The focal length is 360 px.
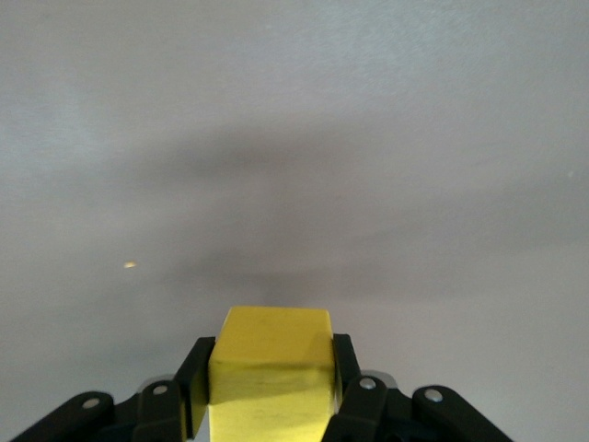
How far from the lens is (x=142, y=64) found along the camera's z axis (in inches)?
8.84

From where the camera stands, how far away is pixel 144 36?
219 millimetres

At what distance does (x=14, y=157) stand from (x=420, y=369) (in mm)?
346

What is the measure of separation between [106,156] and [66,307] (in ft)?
0.447

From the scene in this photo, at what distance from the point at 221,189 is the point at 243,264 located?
0.059m

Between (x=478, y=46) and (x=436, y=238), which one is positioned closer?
(x=478, y=46)

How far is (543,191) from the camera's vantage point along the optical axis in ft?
0.775

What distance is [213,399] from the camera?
13.9cm

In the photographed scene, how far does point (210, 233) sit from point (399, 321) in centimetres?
16.0

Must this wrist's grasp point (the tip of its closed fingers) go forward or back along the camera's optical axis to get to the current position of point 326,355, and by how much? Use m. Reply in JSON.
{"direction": "back", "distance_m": 0.027}

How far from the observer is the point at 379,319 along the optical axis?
276 mm

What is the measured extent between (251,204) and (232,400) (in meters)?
0.139

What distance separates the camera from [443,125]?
8.91 inches

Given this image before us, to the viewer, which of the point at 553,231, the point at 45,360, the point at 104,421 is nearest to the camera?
the point at 104,421

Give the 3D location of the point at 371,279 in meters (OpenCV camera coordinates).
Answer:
(0.055, 0.042, 0.265)

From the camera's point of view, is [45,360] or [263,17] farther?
[45,360]

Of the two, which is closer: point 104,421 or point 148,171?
point 104,421

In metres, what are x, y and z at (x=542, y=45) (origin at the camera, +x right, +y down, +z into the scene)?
(0.145, -0.104, 0.208)

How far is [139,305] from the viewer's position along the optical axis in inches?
11.23

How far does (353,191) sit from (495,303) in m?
0.140

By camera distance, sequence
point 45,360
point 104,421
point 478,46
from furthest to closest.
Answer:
point 45,360 > point 478,46 > point 104,421

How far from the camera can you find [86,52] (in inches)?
8.80

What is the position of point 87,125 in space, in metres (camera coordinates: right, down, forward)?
(-0.141, -0.066, 0.239)

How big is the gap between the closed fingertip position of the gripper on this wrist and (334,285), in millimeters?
113

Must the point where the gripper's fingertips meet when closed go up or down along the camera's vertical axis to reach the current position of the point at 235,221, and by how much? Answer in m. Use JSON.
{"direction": "up", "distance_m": 0.060}

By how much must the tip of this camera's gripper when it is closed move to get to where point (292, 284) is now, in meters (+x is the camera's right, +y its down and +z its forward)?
(0.007, -0.012, 0.107)

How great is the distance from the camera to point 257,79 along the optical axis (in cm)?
22.4
